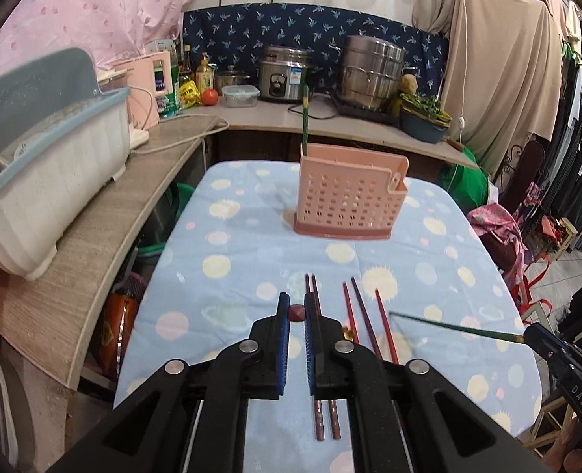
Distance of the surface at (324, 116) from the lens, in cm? I'd say 86.1 cm.
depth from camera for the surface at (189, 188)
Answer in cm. Depth: 78.2 cm.
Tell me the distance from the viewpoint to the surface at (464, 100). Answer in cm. The surface at (464, 100) sits about 92.7 cm away.
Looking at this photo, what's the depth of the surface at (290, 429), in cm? Depth: 20.7 cm.
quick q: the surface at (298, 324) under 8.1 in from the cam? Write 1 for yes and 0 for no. 0
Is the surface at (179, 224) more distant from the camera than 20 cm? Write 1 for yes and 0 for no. 1
